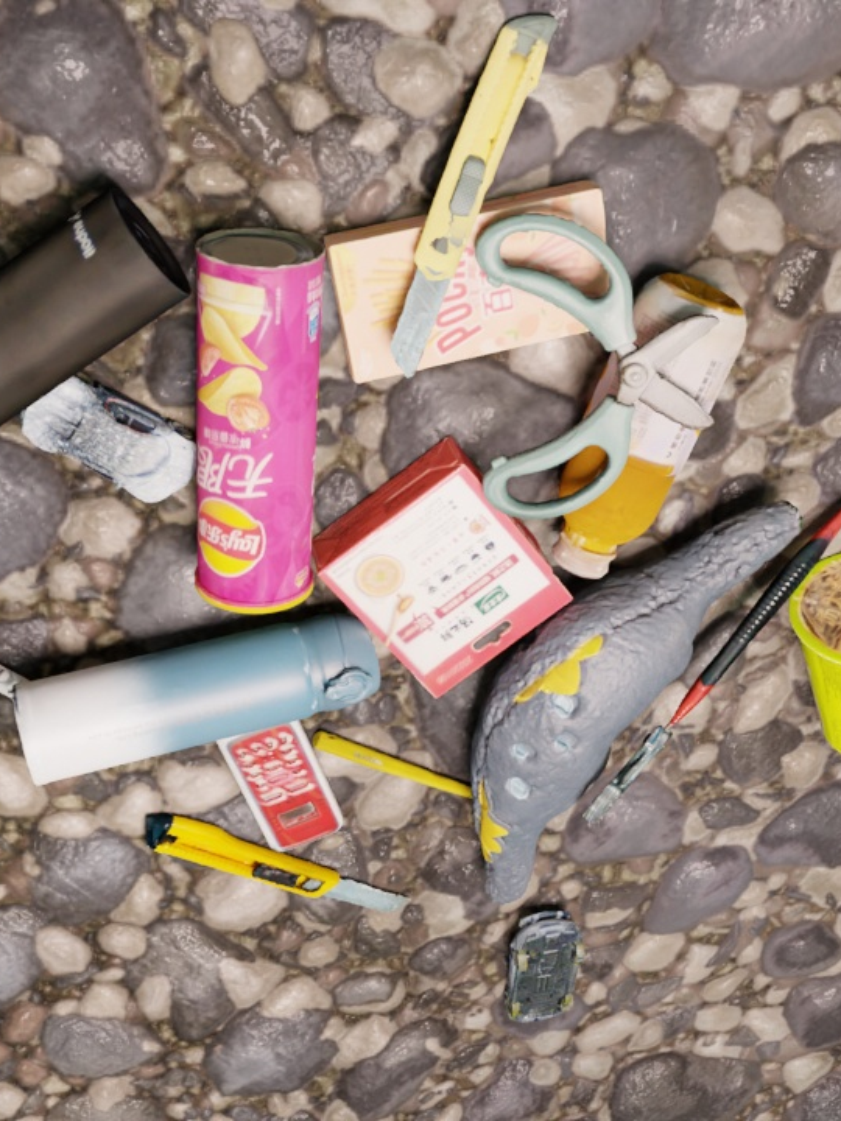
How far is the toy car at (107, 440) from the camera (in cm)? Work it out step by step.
Edges: (36, 400), (191, 479)
Actual size across the line of sight ~ 9.9 cm
Size in the image = sqrt((191 - 36)**2 + (479 - 400)**2) = 174 px
Focal length ~ 1430 px
Distance = focal length * actual size / size in the image = 1430 * 9.9 / 174 = 81.4 cm
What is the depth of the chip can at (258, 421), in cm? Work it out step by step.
Edges: (258, 226), (258, 615)
Actual size across the line of sight ~ 22.0 cm
Size in the image = 615 - 226 = 389 px
Distance = focal length * actual size / size in the image = 1430 * 22.0 / 389 = 80.9 cm
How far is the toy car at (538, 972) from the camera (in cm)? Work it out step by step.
Edges: (548, 907), (537, 1021)
Actual size across the line of sight ~ 8.9 cm
Size in the image = sqrt((548 - 537)**2 + (1021 - 907)**2) = 115 px
Distance = focal length * actual size / size in the image = 1430 * 8.9 / 115 = 110.7 cm
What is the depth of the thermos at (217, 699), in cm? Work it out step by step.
Edges: (19, 736), (374, 647)
Actual size across the line of sight ~ 22.6 cm
Size in the image = sqrt((374 - 19)**2 + (736 - 647)**2) = 366 px
Distance = focal length * actual size / size in the image = 1430 * 22.6 / 366 = 88.3 cm
